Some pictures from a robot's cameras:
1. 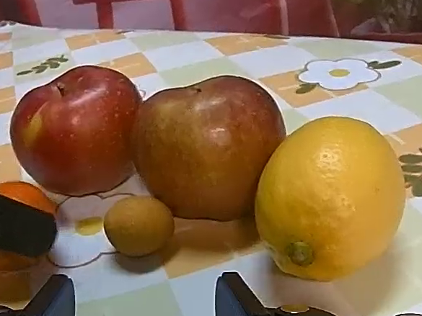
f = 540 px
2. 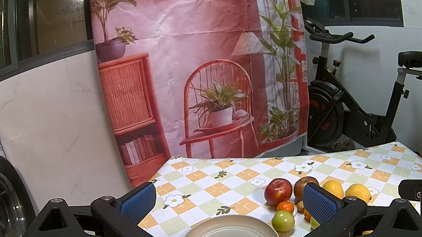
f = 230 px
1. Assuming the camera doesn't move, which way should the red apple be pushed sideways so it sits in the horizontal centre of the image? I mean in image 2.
left
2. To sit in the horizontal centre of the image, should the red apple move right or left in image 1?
right
